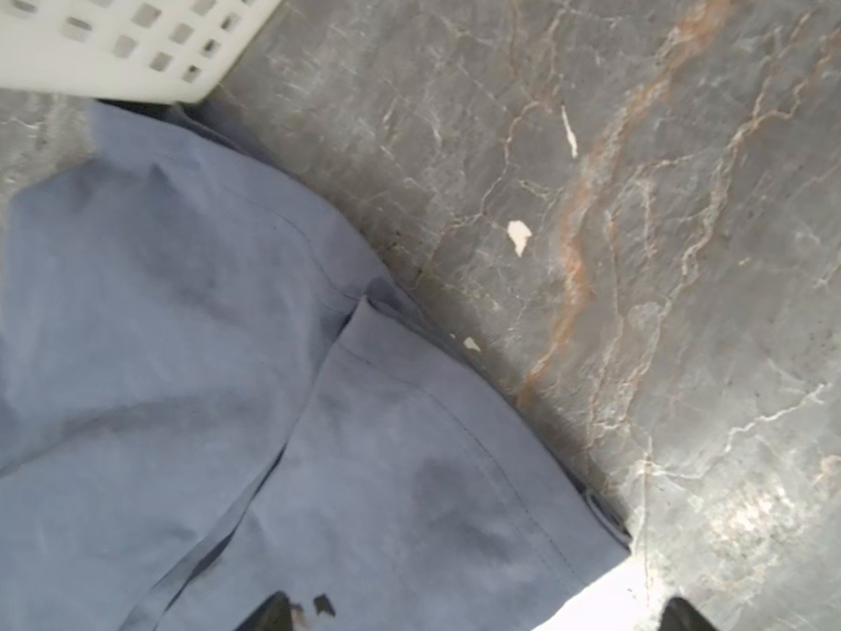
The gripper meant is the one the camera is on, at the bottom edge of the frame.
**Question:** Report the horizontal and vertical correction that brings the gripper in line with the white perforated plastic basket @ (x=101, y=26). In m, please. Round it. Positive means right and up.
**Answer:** -0.10, 0.11

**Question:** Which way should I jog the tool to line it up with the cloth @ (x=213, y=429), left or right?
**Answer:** left

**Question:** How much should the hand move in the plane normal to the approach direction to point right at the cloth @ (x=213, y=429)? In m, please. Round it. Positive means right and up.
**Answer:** -0.11, -0.02

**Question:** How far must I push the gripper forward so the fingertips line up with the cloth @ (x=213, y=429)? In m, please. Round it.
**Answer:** 0.09

